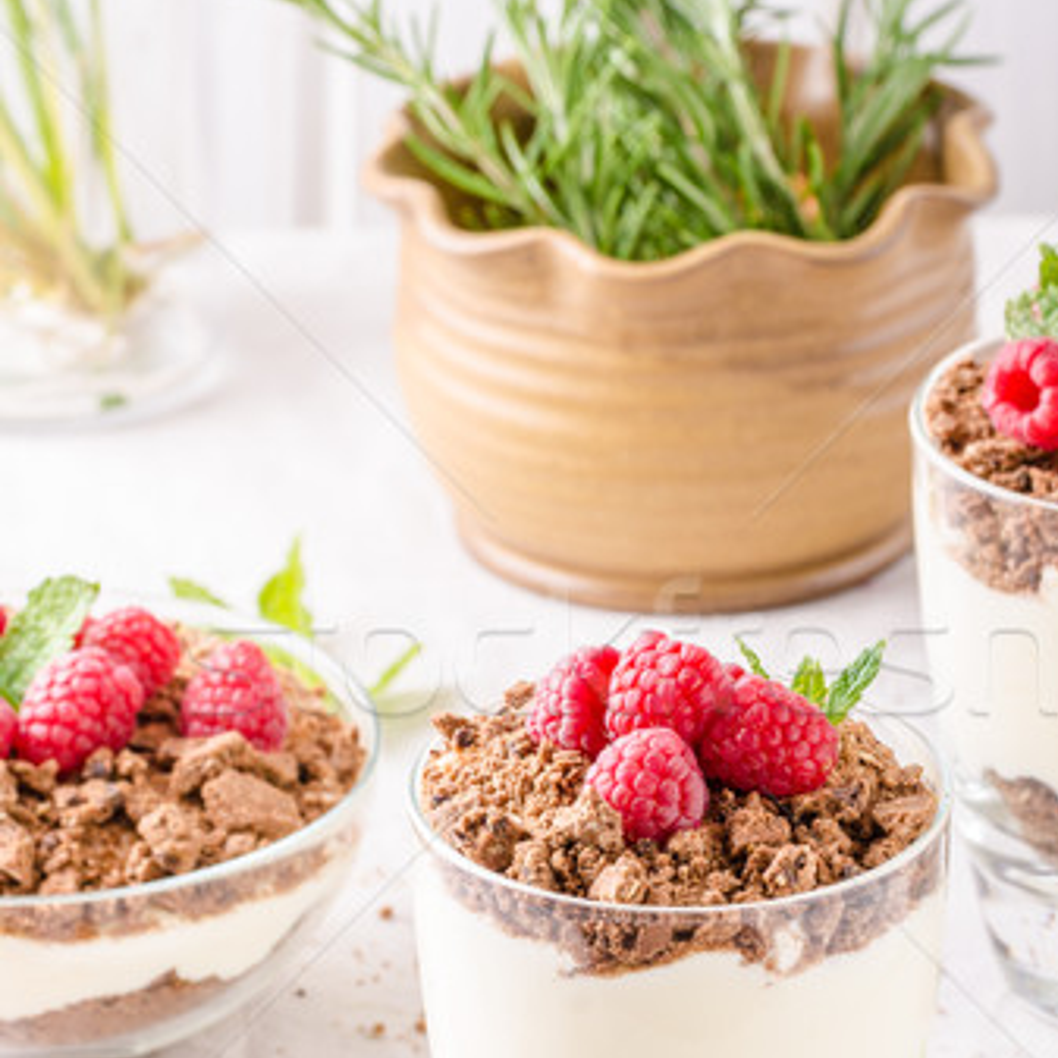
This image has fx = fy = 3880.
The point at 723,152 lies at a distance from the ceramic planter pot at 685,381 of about 6.8 centimetres.
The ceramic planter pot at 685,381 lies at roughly 82.9 centimetres from the camera.
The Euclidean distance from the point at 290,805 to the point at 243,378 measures 31.0 centimetres.
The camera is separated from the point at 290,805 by 68.8 centimetres.
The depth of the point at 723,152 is 86.8 centimetres.
